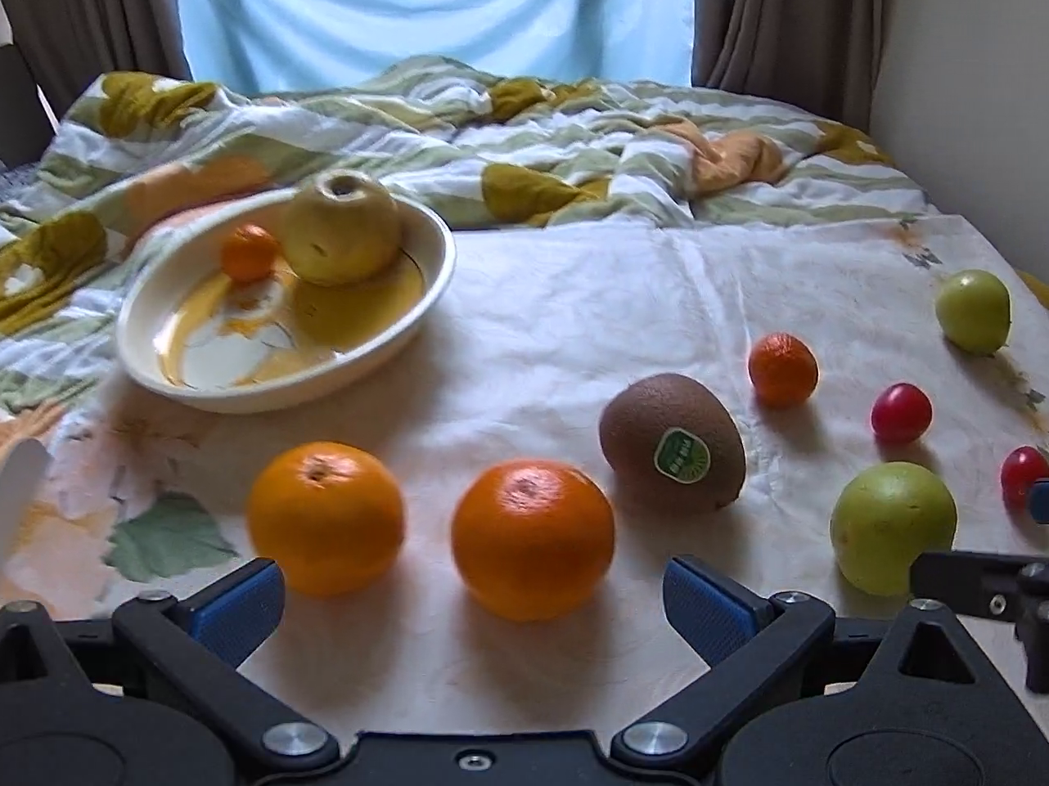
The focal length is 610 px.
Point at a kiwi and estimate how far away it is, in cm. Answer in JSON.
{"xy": [672, 445], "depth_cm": 21.5}
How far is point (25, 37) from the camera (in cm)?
99.5
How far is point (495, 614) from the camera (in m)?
0.213
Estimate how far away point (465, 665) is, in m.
0.201
